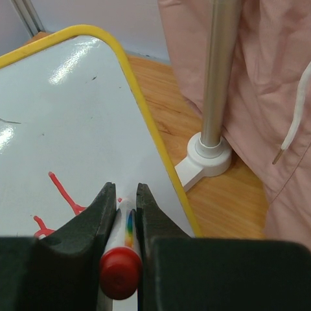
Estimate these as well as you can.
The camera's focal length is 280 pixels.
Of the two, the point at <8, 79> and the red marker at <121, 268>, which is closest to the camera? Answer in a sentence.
Pretty sure it's the red marker at <121, 268>.
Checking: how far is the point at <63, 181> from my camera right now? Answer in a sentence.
It's roughly 168 mm from the lens.
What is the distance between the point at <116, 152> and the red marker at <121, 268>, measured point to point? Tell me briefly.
Looks like 108 mm.
